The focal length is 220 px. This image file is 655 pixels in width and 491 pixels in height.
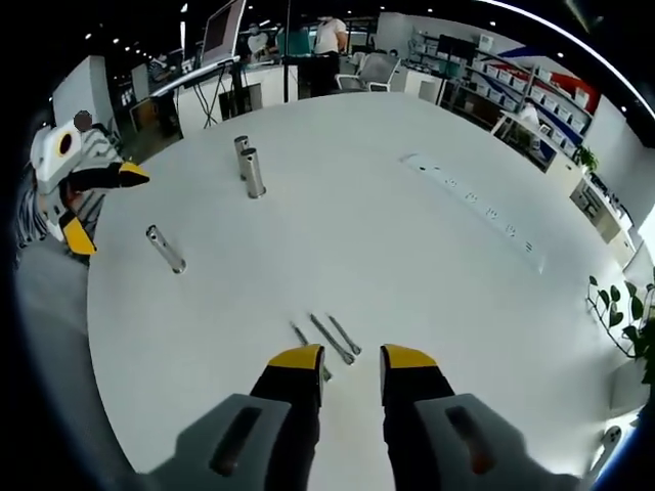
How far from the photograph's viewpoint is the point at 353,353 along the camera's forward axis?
0.158 m

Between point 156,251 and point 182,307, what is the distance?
0.099m

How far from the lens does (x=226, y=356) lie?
0.145 metres

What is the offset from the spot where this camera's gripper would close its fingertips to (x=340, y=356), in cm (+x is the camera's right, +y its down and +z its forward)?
(-0.5, 2.2, 3.1)

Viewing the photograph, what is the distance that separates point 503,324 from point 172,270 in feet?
1.196

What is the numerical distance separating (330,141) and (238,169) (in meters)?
0.171

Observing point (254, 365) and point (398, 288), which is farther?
point (398, 288)

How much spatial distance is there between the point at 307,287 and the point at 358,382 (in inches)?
3.65

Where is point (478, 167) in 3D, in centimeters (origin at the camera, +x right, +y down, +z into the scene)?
(29.8, -18.1, 37.7)

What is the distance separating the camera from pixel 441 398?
6.0 cm

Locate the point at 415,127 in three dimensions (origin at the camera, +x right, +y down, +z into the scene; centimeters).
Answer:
(18.8, -31.3, 46.4)

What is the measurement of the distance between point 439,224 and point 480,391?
0.656ft

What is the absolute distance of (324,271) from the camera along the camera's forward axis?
7.93 inches

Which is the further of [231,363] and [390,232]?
[390,232]

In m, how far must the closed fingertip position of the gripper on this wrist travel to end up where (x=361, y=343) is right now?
0.043

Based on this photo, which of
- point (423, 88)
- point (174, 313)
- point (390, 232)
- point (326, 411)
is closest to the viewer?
point (326, 411)

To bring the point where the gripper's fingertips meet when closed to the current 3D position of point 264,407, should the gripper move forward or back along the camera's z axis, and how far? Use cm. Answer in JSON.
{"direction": "back", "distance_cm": 7.0}

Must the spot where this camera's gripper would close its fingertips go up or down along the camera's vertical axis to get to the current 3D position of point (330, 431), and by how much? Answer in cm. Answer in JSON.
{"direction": "down", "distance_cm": 7.2}

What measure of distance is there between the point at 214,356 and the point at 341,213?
0.657ft

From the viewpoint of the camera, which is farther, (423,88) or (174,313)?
(423,88)

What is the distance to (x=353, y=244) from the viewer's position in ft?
0.730

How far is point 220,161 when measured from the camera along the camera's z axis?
314 millimetres

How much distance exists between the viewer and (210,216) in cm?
23.4

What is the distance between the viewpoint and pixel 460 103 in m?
3.604

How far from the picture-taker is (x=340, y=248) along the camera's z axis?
0.219m

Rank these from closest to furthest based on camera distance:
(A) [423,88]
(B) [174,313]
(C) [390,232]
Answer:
(B) [174,313] → (C) [390,232] → (A) [423,88]

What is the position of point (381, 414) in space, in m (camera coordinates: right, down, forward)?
(0.031, 0.126, 0.128)
